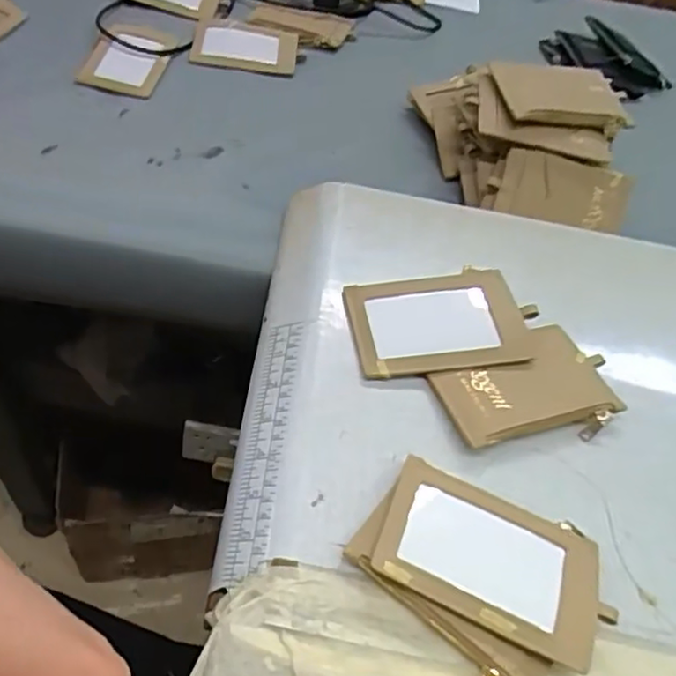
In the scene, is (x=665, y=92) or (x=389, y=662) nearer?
(x=389, y=662)

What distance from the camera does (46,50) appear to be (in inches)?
24.32

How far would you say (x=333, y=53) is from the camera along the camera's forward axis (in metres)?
0.73

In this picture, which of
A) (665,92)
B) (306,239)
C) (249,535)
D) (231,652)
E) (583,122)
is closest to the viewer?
(231,652)

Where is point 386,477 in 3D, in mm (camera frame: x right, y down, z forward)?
(25, 80, 372)

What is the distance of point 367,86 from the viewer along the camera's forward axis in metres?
0.69

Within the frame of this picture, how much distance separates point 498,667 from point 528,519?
80 millimetres

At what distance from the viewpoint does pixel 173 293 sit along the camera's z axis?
0.50 m

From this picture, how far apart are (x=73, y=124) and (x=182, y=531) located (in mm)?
580

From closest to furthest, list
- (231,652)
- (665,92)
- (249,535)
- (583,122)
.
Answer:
(231,652) → (249,535) → (583,122) → (665,92)

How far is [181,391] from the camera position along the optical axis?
77.5 centimetres

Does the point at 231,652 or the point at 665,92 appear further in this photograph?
the point at 665,92

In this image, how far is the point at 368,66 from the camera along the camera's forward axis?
2.347 ft

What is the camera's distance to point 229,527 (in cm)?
35.8

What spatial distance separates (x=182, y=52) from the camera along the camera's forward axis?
2.161 ft

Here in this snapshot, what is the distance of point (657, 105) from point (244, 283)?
1.863 ft

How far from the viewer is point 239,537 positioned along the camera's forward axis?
35.1 cm

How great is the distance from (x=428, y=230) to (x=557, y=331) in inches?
4.99

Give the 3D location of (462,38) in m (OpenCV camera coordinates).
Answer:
(0.145, -0.369, 0.826)

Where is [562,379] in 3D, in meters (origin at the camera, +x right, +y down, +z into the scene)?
(0.138, 0.027, 0.428)

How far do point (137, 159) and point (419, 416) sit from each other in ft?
1.10

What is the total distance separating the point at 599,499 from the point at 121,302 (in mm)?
373

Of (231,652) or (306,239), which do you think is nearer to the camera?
(231,652)
